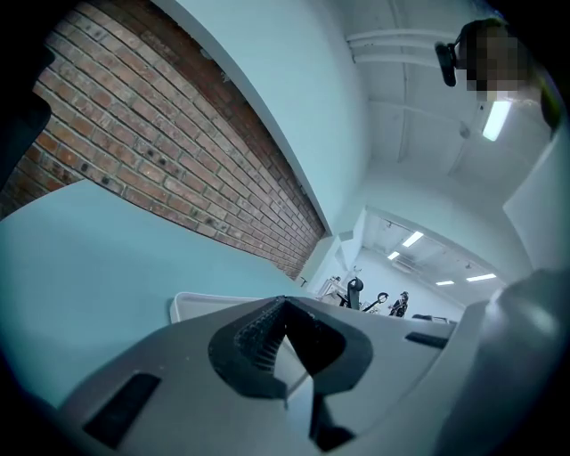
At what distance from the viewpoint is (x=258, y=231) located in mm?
996

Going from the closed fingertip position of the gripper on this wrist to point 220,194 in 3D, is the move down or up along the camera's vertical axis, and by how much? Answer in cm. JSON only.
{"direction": "up", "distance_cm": 24.2}

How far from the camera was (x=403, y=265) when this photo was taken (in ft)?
15.372

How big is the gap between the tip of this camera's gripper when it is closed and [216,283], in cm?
35.6

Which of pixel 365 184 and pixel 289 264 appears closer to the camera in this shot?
pixel 289 264

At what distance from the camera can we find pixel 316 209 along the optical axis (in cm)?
141.1

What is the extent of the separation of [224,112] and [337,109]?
95.5 centimetres

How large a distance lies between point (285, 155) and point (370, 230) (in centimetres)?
506.1

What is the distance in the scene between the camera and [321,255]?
1929 mm

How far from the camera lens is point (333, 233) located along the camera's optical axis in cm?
193.7

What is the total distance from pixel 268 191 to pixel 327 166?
602 mm

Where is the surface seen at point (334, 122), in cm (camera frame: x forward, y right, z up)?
(92.6, 42.0, 91.1)

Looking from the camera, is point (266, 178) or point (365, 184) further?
point (365, 184)

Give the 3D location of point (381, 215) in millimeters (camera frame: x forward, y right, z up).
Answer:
(1942, 1599, 241)

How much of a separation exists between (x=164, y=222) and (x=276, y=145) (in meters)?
0.777

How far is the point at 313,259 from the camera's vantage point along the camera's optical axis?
1.952 metres

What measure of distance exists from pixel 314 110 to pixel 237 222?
914 mm

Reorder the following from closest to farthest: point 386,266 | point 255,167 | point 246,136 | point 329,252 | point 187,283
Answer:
1. point 187,283
2. point 246,136
3. point 255,167
4. point 329,252
5. point 386,266

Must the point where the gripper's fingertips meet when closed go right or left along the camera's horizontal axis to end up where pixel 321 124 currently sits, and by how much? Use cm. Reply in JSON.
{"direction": "right", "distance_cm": 25.6}

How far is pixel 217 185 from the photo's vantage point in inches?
25.27

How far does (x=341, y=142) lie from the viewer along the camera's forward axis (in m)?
1.135

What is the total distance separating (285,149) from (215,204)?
531 mm

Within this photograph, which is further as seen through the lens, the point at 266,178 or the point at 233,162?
the point at 266,178

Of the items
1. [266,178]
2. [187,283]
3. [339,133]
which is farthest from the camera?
[339,133]

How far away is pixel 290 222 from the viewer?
1.265m

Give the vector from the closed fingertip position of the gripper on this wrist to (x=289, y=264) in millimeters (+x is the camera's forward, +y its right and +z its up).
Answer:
(1486, 52, -376)

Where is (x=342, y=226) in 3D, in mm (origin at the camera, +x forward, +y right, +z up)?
(1928, 863, 44)
